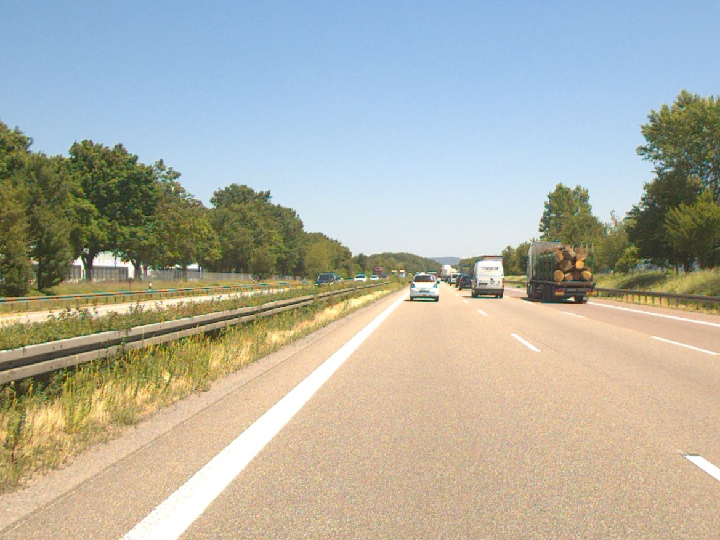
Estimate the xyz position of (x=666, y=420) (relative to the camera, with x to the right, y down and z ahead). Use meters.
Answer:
(3.30, 1.55, 10.49)

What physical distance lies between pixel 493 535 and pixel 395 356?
12935mm

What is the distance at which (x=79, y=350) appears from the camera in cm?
1180

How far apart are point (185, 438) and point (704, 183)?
232 feet

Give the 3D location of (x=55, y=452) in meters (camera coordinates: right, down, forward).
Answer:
(-2.56, 1.47, 8.67)

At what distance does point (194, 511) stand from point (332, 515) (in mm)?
1001

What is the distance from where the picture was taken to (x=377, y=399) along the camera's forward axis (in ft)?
40.3

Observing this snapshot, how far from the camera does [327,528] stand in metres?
6.03

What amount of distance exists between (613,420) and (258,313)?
566 inches

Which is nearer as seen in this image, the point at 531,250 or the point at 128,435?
the point at 128,435

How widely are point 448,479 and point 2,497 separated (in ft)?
10.3

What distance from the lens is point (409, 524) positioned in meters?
6.08

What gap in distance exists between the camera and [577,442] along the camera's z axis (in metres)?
9.23

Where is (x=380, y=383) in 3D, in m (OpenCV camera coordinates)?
(0.30, 1.53, 14.12)

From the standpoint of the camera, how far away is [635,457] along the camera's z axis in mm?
8260

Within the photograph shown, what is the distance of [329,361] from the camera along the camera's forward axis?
17.7 metres

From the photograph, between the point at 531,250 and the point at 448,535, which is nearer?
the point at 448,535

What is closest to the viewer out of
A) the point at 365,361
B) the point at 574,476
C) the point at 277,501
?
the point at 277,501

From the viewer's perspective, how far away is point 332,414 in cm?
1108

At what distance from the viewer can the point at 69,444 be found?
8.86 m

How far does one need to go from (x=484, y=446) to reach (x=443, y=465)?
1067 mm

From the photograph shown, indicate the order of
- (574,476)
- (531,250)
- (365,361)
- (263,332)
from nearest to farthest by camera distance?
(574,476) → (365,361) → (263,332) → (531,250)

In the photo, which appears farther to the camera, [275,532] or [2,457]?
[2,457]
